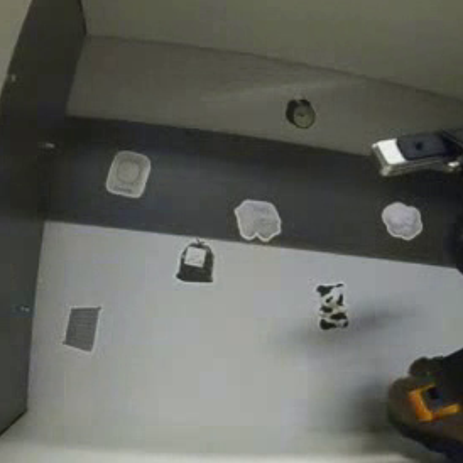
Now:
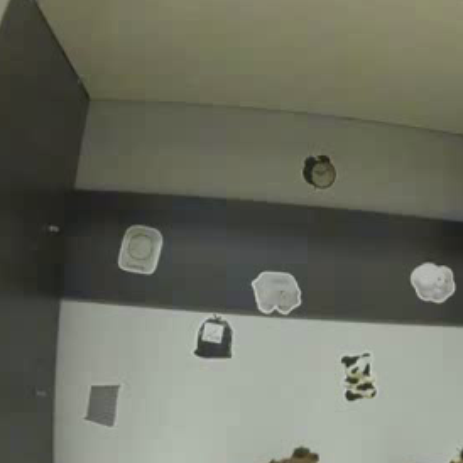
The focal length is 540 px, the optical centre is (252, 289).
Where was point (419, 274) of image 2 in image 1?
[390, 213]
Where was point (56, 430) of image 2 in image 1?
[33, 354]
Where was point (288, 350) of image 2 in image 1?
[266, 277]
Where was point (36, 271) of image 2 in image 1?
[26, 188]
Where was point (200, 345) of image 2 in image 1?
[182, 269]
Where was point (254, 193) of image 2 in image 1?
[239, 129]
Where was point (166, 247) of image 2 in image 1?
[153, 173]
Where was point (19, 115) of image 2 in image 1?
[45, 28]
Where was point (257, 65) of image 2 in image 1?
[257, 9]
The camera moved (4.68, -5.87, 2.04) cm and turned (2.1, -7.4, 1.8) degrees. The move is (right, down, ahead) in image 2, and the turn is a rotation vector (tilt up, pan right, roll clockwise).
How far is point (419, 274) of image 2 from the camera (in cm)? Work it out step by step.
In image 1: (390, 213)
Lens distortion: too large to triangulate
Depth by eye: about 49.7 cm
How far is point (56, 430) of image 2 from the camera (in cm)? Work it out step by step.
In image 1: (33, 354)
Lens distortion: too large to triangulate
Depth by eye: about 47.7 cm
